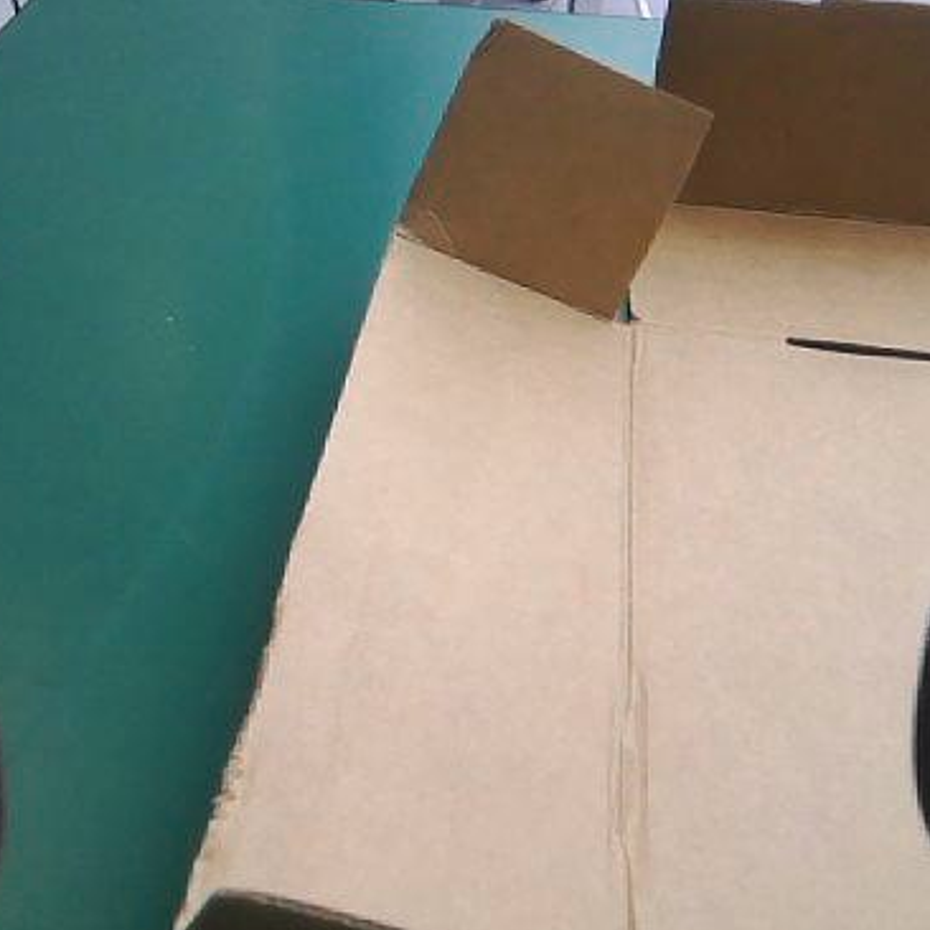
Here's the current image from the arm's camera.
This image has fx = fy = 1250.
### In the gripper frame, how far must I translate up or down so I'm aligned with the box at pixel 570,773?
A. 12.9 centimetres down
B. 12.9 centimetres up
A

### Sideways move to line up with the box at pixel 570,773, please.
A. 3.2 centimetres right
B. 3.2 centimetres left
A

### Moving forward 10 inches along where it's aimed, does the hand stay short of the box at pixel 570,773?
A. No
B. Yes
A

